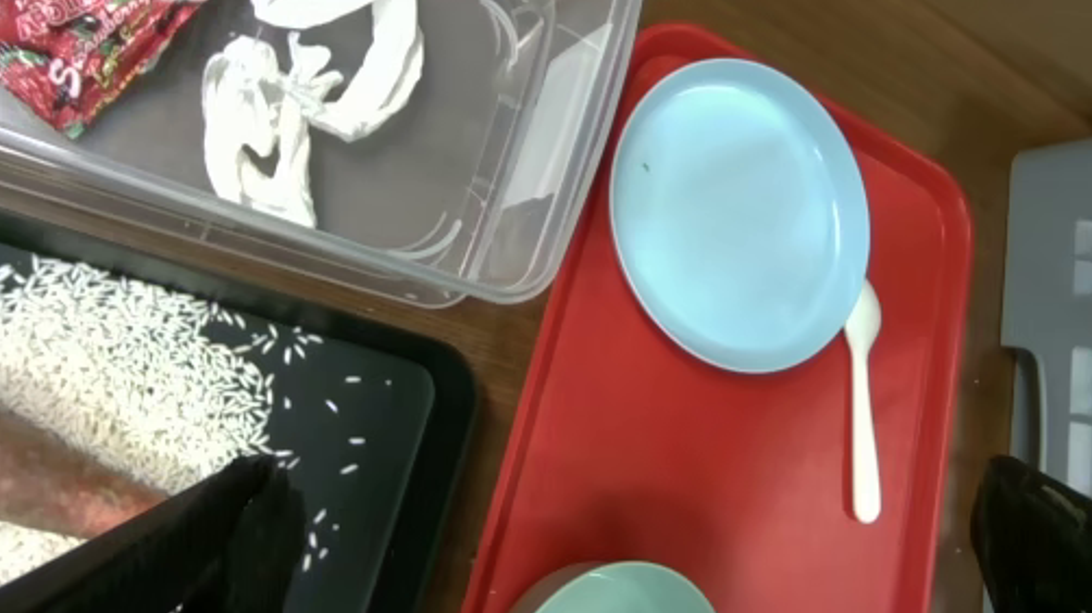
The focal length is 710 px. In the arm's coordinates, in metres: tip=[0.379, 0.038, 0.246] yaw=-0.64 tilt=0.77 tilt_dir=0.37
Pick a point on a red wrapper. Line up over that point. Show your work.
Red wrapper: pixel (66, 33)
Spot straight below the gripper: (376, 405)
Gap right in the image: about -0.128 m
Gap up in the image: about 0.145 m
Image right, in the arm's axes = (cos(yaw), sin(yaw)) = (cos(-0.64), sin(-0.64)) = (0.802, -0.597)
Image up, in the arm's axes = (-sin(yaw), cos(yaw)) = (0.597, 0.802)
Move = gap right * image right + gap up * image up = -0.128 * (0.802, -0.597) + 0.145 * (0.597, 0.802) = (-0.016, 0.193) m
New position = tip + move = (0.379, 0.038) + (-0.016, 0.193) = (0.363, 0.231) m
Distance to move = sqrt((-0.016)^2 + 0.193^2) = 0.194 m
Lined up to begin with (within 0.02 m)? 0.194 >= 0.02, so no
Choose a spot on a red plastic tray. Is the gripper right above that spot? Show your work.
Red plastic tray: pixel (675, 459)
Spot straight below the gripper: (376, 405)
Gap right in the image: about 0.158 m
Gap up in the image: about -0.032 m
Image right, in the arm's axes = (cos(yaw), sin(yaw)) = (cos(-0.64), sin(-0.64)) = (0.802, -0.597)
Image up, in the arm's axes = (-sin(yaw), cos(yaw)) = (0.597, 0.802)
Move = gap right * image right + gap up * image up = 0.158 * (0.802, -0.597) + (-0.032) * (0.597, 0.802) = (0.108, -0.120) m
New position = tip + move = (0.379, 0.038) + (0.108, -0.120) = (0.487, -0.082) m
Distance to move = sqrt(0.108^2 + (-0.120)^2) = 0.161 m
Lined up (within 0.02 m)? 0.161 >= 0.02, so no
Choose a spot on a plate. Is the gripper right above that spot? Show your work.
Plate: pixel (738, 196)
Spot straight below the gripper: (376, 405)
Gap right in the image: about 0.200 m
Gap up in the image: about 0.122 m
Image right, in the arm's axes = (cos(yaw), sin(yaw)) = (cos(-0.64), sin(-0.64)) = (0.802, -0.597)
Image up, in the arm's axes = (-sin(yaw), cos(yaw)) = (0.597, 0.802)
Move = gap right * image right + gap up * image up = 0.200 * (0.802, -0.597) + 0.122 * (0.597, 0.802) = (0.233, -0.022) m
New position = tip + move = (0.379, 0.038) + (0.233, -0.022) = (0.612, 0.016) m
Distance to move = sqrt(0.233^2 + (-0.022)^2) = 0.234 m
Lined up (within 0.02 m)? 0.234 >= 0.02, so no
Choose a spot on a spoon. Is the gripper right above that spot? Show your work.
Spoon: pixel (864, 320)
Spot straight below the gripper: (376, 405)
Gap right in the image: about 0.297 m
Gap up in the image: about 0.049 m
Image right, in the arm's axes = (cos(yaw), sin(yaw)) = (cos(-0.64), sin(-0.64)) = (0.802, -0.597)
Image up, in the arm's axes = (-sin(yaw), cos(yaw)) = (0.597, 0.802)
Move = gap right * image right + gap up * image up = 0.297 * (0.802, -0.597) + 0.049 * (0.597, 0.802) = (0.267, -0.138) m
New position = tip + move = (0.379, 0.038) + (0.267, -0.138) = (0.646, -0.100) m
Distance to move = sqrt(0.267^2 + (-0.138)^2) = 0.301 m
Lined up (within 0.02 m)? 0.301 >= 0.02, so no
